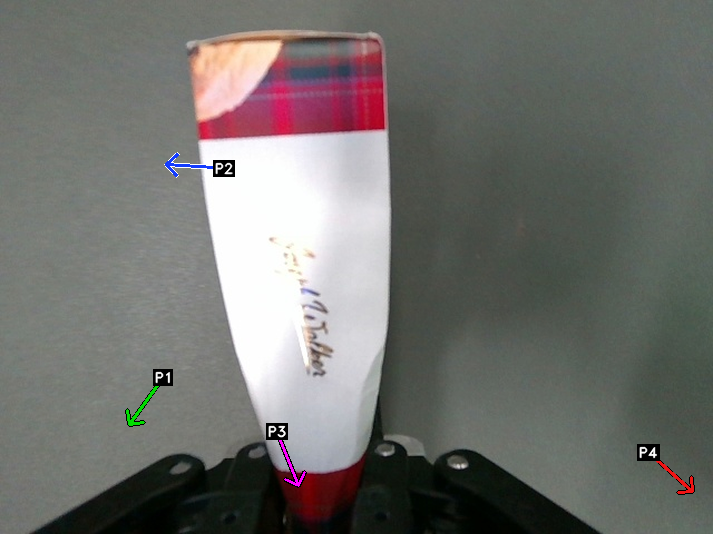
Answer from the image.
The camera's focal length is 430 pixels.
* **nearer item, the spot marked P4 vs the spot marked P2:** The spot marked P2
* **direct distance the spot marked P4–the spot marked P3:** 22.4 centimeters
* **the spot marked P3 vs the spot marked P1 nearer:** The spot marked P3
